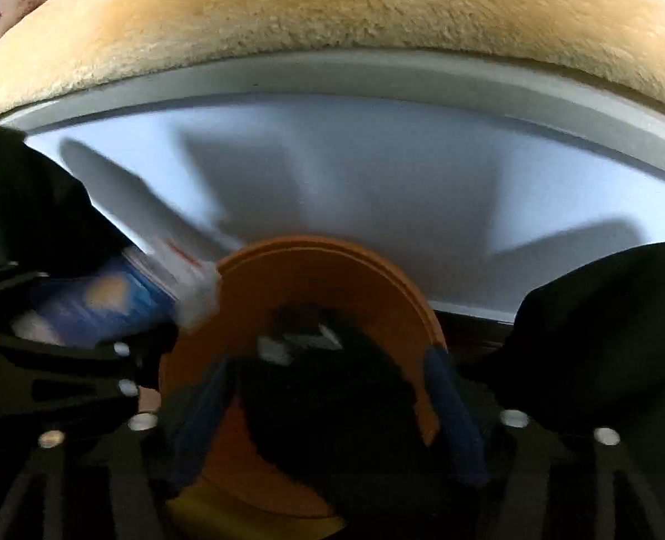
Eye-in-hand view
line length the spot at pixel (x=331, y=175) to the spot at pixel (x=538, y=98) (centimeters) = 15
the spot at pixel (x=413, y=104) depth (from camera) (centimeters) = 15
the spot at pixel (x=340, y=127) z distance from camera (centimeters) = 18
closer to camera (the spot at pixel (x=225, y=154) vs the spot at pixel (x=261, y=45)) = spot at pixel (x=261, y=45)
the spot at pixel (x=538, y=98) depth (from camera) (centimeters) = 11
